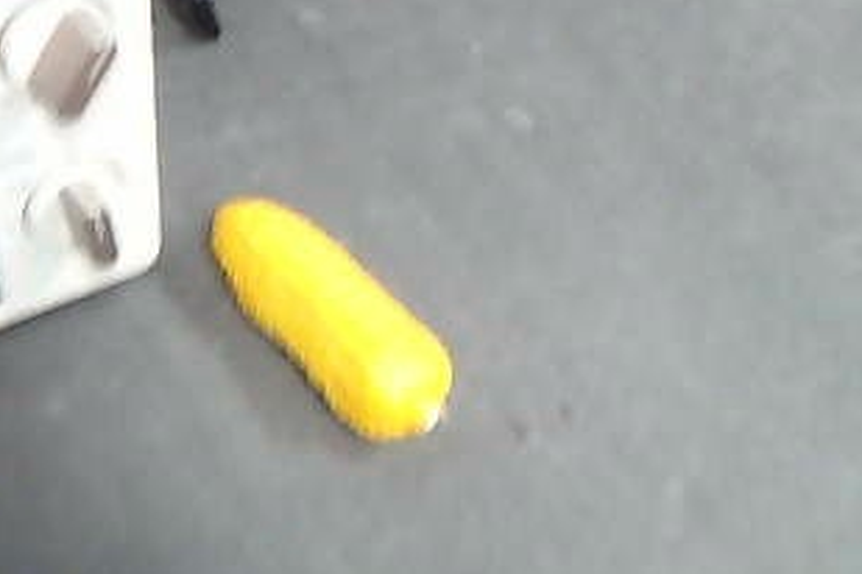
How wide is the yellow corn cob from the gripper's point of view (mm)?
Answer: about 46 millimetres
Length of the yellow corn cob (mm)?
Answer: about 132 millimetres
Depth of the yellow corn cob from the viewer (mm)?
Answer: about 494 millimetres
